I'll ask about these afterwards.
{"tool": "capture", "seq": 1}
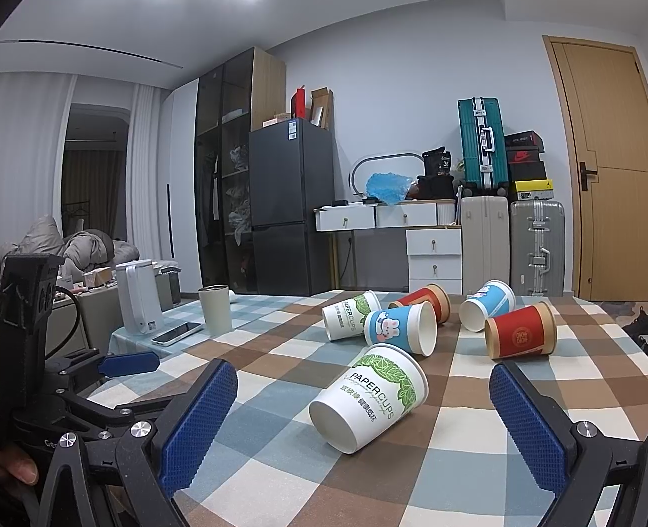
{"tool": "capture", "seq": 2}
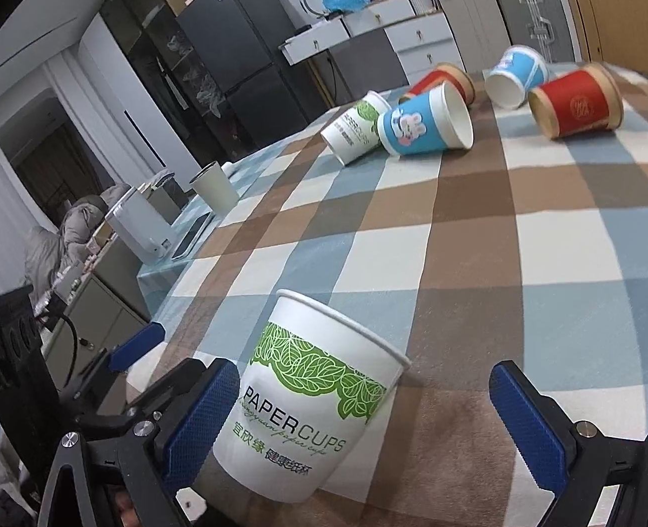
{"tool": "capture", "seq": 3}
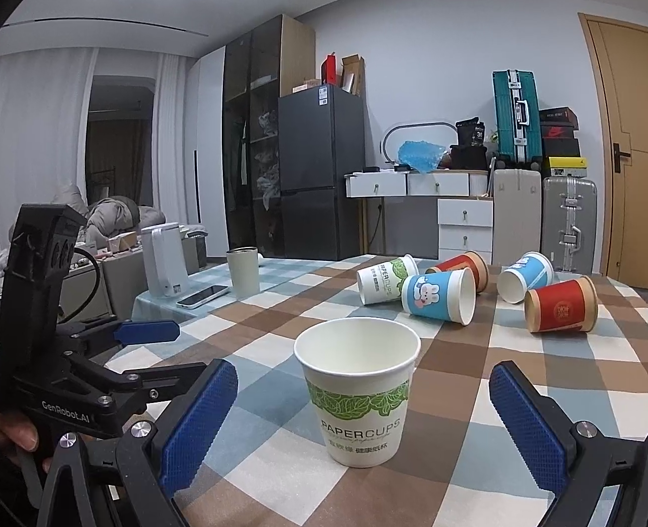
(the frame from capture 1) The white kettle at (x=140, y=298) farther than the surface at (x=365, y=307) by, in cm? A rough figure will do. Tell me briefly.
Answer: 36 cm farther.
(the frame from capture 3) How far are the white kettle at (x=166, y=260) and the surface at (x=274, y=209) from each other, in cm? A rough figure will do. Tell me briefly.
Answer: That's roughly 184 cm.
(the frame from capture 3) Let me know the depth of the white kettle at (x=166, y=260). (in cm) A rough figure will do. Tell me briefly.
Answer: I'd estimate 85 cm.
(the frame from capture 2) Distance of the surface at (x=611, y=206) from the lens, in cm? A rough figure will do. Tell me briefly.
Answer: 14 cm, roughly.
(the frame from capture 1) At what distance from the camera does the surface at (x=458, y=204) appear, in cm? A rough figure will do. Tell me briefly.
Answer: 175 cm.
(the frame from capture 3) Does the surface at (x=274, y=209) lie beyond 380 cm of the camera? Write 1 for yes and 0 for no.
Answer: 0
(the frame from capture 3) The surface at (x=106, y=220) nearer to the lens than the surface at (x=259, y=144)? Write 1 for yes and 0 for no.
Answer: 1
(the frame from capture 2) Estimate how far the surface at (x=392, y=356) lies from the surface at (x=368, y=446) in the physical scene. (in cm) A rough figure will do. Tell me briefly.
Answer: They're about 6 cm apart.
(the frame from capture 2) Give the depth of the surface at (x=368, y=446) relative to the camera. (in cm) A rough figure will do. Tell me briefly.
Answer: About 13 cm.
